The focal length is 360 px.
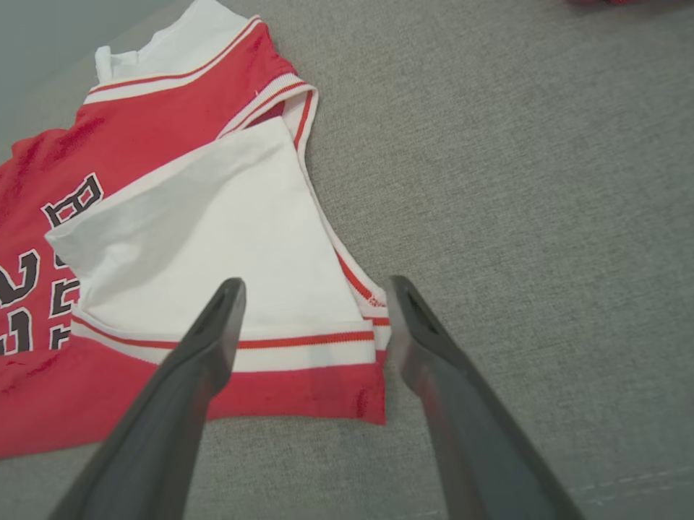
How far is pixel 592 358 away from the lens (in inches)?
5.37

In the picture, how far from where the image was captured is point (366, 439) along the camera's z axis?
0.147 meters

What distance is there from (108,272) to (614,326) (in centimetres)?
21.8

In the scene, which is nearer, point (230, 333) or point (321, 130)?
point (230, 333)

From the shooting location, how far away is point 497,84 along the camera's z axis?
0.180 metres

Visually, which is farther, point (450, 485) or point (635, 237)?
point (635, 237)

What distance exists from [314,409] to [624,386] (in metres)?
0.110

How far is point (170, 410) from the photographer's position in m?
0.062

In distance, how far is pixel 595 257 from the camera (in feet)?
0.479

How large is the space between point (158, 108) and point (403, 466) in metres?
0.255

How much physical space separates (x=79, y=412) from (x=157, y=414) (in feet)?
0.557

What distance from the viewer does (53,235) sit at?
15.8 centimetres

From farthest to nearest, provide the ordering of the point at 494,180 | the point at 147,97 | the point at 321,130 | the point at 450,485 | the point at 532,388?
the point at 147,97, the point at 321,130, the point at 494,180, the point at 532,388, the point at 450,485

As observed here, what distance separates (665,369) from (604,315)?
0.96 inches

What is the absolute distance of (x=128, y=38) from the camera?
329mm

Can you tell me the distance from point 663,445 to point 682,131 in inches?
4.68

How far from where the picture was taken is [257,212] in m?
0.173

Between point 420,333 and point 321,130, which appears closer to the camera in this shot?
point 420,333

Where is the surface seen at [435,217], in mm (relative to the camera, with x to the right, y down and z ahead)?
(39, -19, 165)

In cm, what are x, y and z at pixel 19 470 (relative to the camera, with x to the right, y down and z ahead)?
(-19.9, 13.0, 18.7)

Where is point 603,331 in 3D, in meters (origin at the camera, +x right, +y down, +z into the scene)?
(0.092, 0.026, 0.138)

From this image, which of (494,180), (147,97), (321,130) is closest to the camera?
(494,180)

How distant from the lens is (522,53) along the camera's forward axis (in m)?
0.182
